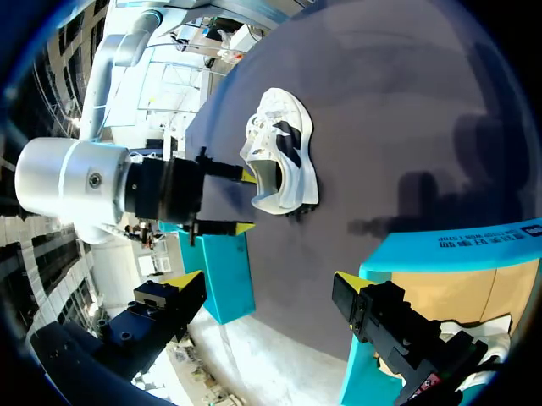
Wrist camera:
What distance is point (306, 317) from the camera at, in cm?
Around 38.1 cm.
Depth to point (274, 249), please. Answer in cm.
Around 45.4 cm.
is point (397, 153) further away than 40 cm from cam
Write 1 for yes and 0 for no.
0
